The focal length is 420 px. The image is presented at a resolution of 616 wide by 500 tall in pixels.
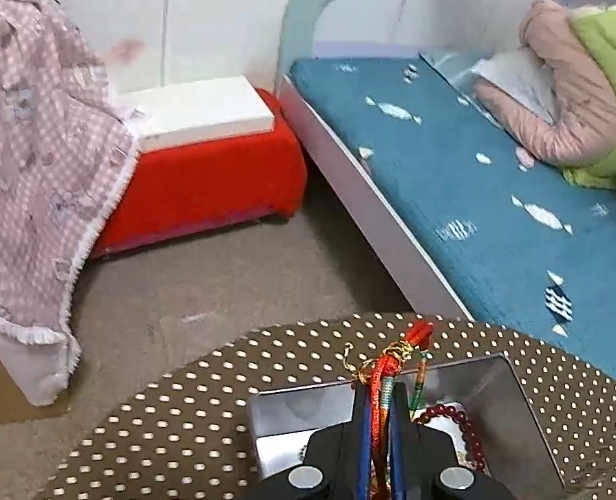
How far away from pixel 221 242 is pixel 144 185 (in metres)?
0.34

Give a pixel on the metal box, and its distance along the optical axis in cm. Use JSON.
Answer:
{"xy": [505, 390], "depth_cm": 21.0}

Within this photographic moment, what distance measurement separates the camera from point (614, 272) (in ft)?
2.66

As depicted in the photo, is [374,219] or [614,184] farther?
[614,184]

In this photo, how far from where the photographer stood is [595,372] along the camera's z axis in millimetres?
286

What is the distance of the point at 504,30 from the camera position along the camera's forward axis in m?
1.47

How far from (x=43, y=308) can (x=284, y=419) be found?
723mm

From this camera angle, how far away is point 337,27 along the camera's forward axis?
127.6cm

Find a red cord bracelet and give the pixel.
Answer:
[386,373]

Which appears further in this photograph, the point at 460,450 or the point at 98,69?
the point at 98,69

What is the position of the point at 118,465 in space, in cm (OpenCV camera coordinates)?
(-11.8, 12.2, 20.9)

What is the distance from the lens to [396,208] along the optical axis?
88.4 centimetres

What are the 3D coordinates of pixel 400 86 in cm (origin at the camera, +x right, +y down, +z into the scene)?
(28.0, -53.5, 127.5)

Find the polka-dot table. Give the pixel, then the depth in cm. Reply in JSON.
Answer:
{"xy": [159, 438], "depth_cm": 22.5}

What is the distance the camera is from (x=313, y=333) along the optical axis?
0.29 m

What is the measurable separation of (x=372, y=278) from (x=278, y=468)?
1.08 metres

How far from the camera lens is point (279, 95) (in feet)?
4.46

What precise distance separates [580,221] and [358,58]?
0.92m

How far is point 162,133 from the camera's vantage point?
1.02 m

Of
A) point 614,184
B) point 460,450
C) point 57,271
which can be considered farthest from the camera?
point 614,184
